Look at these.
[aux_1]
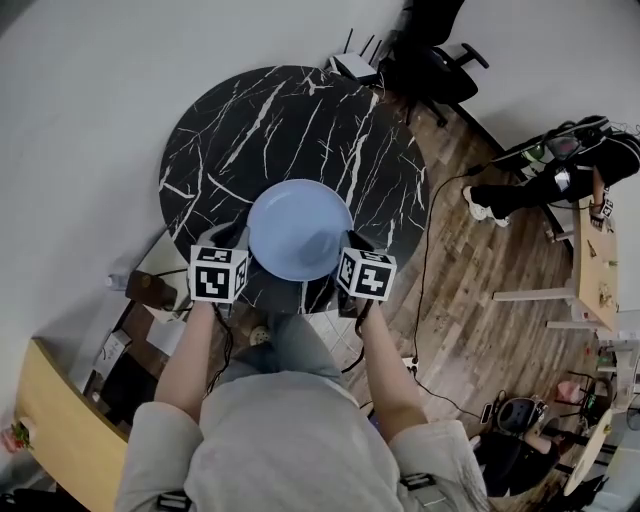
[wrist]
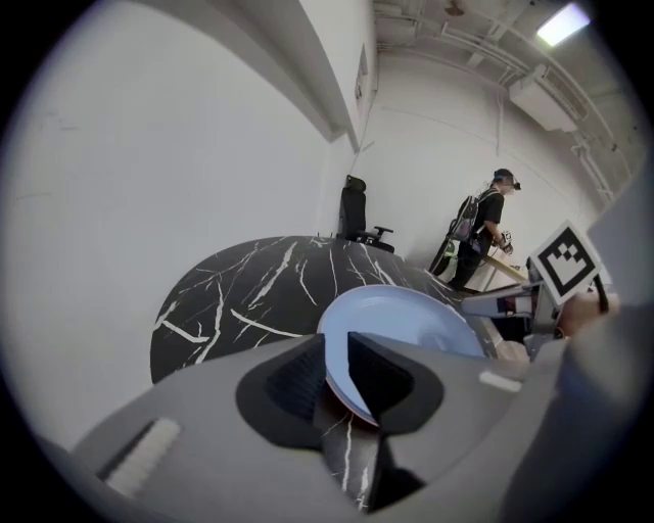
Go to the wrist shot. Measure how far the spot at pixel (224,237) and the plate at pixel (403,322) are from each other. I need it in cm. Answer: Estimated: 51.7 centimeters.
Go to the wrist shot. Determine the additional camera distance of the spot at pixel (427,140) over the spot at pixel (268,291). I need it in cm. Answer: 104.2 centimeters.
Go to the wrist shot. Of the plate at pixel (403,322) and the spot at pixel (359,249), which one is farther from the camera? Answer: The spot at pixel (359,249) is further.
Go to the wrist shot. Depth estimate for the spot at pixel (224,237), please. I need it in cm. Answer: The camera is 42.2 centimeters from the spot at pixel (224,237).
